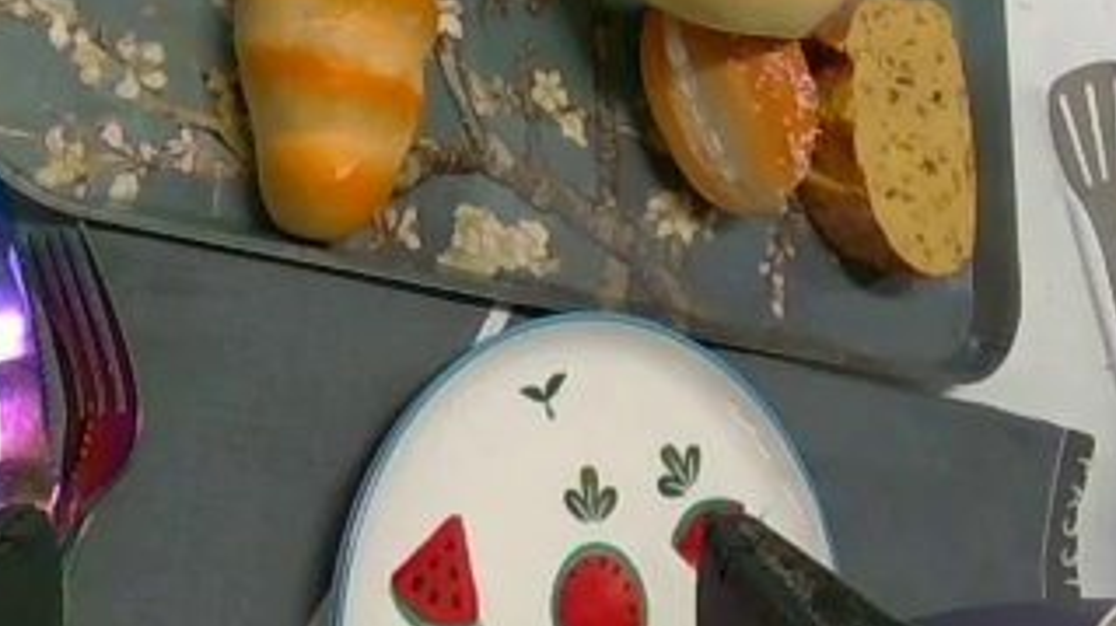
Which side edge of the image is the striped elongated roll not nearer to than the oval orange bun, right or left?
right

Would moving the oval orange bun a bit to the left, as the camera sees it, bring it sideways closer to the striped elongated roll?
yes

